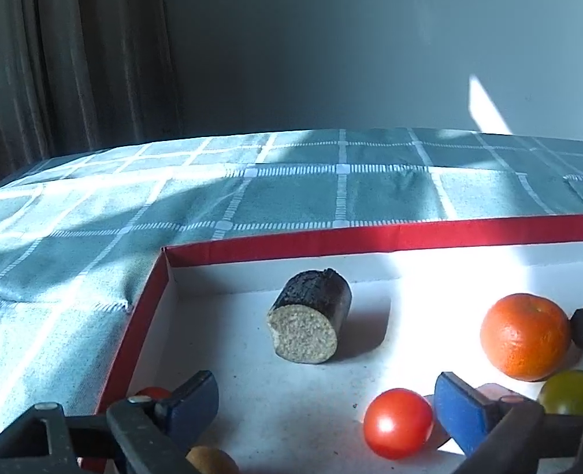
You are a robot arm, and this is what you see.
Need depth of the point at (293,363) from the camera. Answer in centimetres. 19.8
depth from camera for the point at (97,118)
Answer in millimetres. 984
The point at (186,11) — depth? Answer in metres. 1.093
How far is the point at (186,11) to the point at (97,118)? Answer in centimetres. 40.5
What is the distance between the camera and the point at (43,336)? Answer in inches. 9.0
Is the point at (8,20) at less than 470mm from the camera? no
